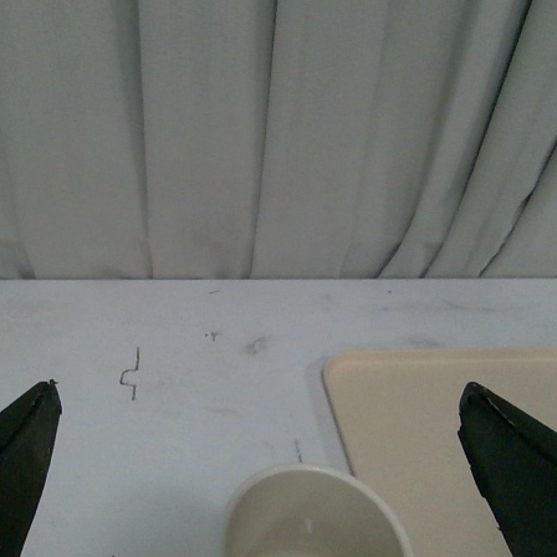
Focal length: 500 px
Q1. Operator question: is the mug at x=313, y=517 on the right of the gripper? Yes or no?
A1. Yes.

Q2. Where does the mug at x=313, y=517 lie vertically with respect to the gripper's line of approach, according to the wrist camera? Measure in cm.
A2. down by 21.0

